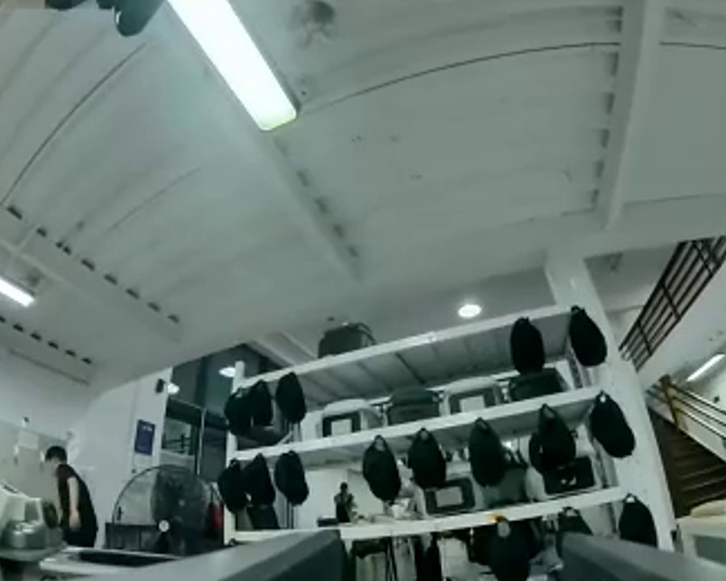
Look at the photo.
What distance is there between the point at (276,573) and the point at (538,382)?
(A) 1.69 meters
(B) 0.37 meters
(C) 0.79 meters
A
Tell me the distance from the camera to the point at (697,297).
(A) 3.09 meters
(B) 5.06 meters
A
How far away from the viewer does the point at (352,429) sit?
(A) 1.14 meters
(B) 1.65 meters
(C) 0.79 meters
B
depth of the point at (588,158)
(A) 1.03 meters
(B) 1.88 meters
B
What is the depth value of the point at (538,382)?
(A) 0.66 meters
(B) 1.46 meters
(C) 0.44 meters
(D) 0.98 meters
B
distance from camera to the point at (711,203)?
(A) 4.04 meters
(B) 1.85 meters
(C) 0.85 meters
B
